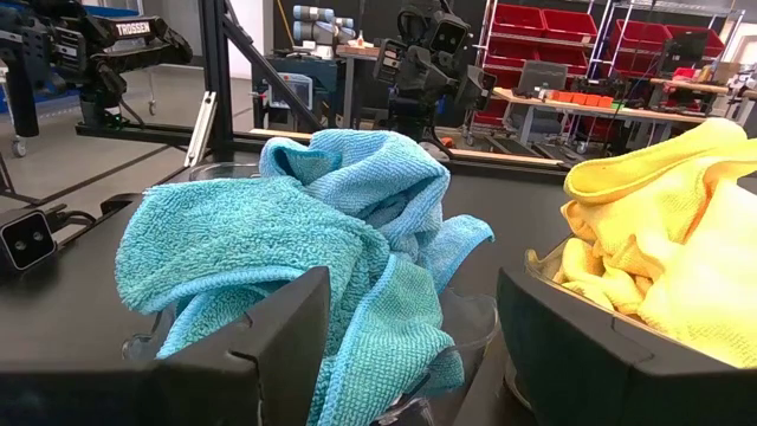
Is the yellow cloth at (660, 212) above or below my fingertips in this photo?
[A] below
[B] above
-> [B]
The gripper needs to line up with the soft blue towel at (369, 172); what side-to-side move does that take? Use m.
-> 0.017 metres left
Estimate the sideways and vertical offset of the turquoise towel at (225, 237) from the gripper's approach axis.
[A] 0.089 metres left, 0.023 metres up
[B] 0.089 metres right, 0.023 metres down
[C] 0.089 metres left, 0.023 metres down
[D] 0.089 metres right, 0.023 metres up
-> [C]
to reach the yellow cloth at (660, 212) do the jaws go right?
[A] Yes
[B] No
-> [A]
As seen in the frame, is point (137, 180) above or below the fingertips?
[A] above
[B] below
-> [A]
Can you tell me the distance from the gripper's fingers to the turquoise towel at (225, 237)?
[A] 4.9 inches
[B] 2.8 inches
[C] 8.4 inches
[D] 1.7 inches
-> [A]
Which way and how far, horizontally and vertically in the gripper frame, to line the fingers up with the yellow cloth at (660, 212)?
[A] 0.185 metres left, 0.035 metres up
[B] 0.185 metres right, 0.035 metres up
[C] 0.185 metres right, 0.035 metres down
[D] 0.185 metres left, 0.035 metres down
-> [C]
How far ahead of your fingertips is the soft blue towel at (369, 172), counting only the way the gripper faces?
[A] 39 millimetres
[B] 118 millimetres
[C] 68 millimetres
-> [B]
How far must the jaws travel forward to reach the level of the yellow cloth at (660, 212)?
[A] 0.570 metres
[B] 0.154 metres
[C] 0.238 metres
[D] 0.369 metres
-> [B]
